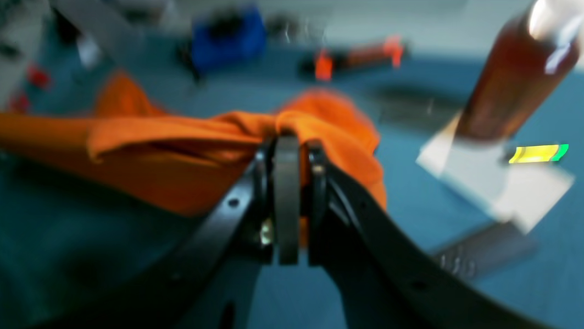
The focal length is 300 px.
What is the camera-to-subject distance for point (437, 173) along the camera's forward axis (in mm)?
376

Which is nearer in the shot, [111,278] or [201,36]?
[111,278]

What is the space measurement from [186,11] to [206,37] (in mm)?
120

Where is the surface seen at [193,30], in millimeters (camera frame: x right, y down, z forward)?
(-195, -264, 602)

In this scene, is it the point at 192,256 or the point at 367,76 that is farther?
the point at 367,76

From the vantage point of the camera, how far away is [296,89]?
0.49 meters

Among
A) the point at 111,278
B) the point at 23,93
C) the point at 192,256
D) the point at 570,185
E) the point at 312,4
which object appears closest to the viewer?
the point at 192,256

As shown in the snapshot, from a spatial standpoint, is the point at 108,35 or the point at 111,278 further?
the point at 108,35

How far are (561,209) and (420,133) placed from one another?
6.88 inches

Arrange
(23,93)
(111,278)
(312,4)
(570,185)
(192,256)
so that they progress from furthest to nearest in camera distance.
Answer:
(23,93)
(312,4)
(111,278)
(570,185)
(192,256)

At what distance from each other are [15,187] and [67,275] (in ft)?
0.79

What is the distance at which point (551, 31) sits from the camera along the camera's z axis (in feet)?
0.76

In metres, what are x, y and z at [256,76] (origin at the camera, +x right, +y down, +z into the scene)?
(-0.061, -0.151, 0.524)

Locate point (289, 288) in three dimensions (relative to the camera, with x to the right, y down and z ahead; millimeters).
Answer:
(-3, 152, 367)

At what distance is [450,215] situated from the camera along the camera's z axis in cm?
35.2

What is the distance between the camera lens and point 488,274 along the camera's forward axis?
1.032 feet

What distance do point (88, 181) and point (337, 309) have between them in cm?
46.5

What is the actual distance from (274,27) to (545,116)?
1.445 ft

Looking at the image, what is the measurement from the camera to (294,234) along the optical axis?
97 millimetres

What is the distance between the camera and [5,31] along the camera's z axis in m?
0.85

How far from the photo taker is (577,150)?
343 mm

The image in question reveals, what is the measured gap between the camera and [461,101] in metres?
0.41

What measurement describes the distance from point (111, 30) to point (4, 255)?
48.5cm
